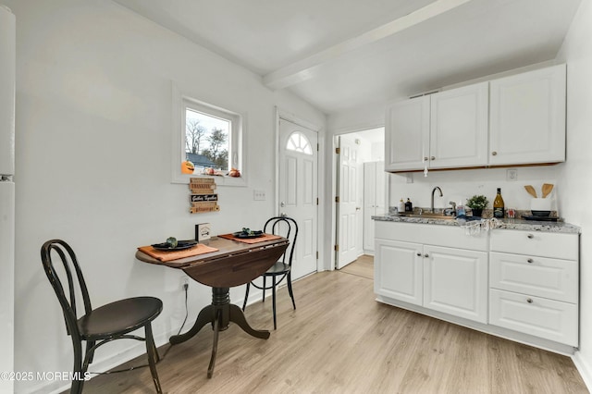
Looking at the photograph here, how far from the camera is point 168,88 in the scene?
1.91 m

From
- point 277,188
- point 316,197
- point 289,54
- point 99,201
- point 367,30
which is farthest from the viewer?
point 316,197

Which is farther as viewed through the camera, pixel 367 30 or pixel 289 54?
pixel 289 54

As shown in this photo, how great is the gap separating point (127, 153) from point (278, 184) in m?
1.52

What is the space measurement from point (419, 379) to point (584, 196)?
5.01 feet

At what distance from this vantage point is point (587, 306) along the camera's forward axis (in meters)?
1.54

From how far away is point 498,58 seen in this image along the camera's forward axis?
2201 mm

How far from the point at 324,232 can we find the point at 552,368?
245cm

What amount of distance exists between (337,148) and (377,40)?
6.05 ft

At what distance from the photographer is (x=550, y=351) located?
1.77 metres

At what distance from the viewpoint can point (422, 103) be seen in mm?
2496

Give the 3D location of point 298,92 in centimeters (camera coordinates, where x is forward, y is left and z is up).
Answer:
(302, -3, 125)

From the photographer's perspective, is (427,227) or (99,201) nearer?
(99,201)

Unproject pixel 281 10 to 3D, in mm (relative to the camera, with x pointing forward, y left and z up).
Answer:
(1722, 98, 1270)

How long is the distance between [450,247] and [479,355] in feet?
2.56

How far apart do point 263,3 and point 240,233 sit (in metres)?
1.70

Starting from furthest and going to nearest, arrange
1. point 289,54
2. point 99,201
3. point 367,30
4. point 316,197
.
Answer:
point 316,197 → point 289,54 → point 367,30 → point 99,201

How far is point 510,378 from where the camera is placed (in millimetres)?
1522

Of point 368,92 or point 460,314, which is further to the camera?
point 368,92

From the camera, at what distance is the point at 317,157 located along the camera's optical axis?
3.53 metres

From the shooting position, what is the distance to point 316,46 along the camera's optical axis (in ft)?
7.01

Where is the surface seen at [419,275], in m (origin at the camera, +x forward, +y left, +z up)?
(2.30, -1.12, -0.71)

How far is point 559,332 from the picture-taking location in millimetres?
1711
